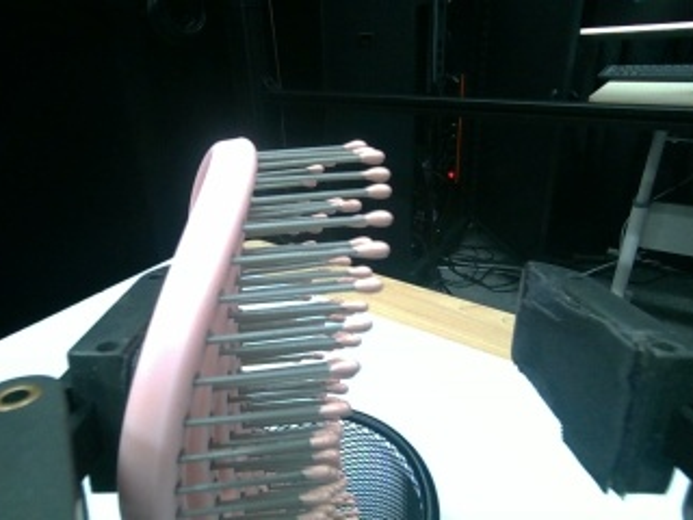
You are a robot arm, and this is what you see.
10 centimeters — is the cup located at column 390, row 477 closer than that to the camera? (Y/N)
N
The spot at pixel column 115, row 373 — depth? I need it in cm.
6.3 centimeters
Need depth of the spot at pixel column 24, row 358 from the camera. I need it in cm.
39.1 centimeters
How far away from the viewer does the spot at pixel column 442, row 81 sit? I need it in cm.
184.8 centimeters
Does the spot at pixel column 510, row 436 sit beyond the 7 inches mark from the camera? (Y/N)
Y
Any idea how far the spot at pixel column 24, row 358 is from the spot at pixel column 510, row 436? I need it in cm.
39.6 centimeters
